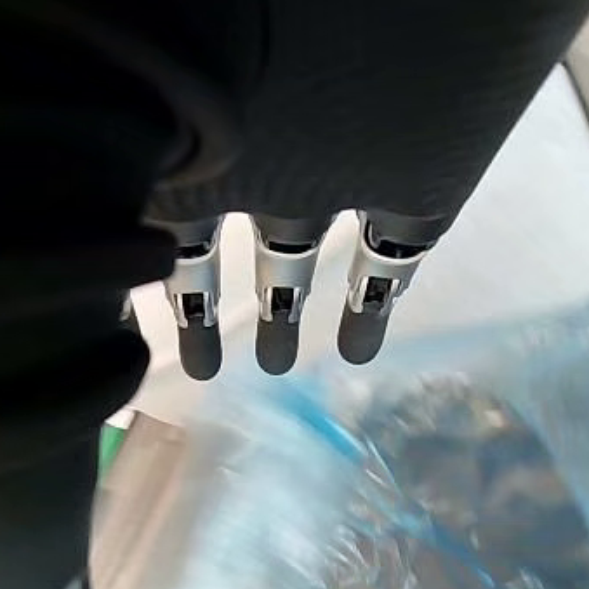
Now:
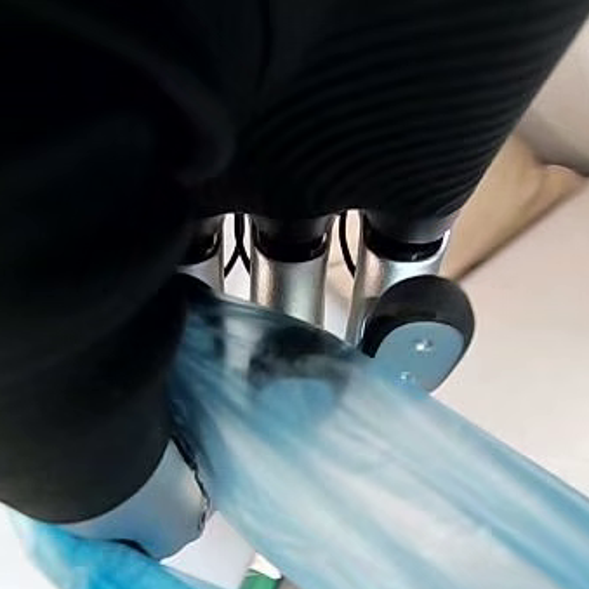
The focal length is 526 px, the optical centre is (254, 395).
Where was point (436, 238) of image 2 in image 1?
on the gripper
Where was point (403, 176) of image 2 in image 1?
on the gripper
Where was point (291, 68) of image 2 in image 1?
on the gripper
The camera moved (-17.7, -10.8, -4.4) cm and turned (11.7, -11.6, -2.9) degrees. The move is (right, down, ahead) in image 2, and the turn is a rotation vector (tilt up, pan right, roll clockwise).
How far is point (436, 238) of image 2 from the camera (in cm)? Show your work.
Same point in image 1: it moves with the camera, so can't triangulate
Depth: about 9.2 cm
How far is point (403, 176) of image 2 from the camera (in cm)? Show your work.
Same point in image 1: it moves with the camera, so can't triangulate
Depth: about 6.7 cm
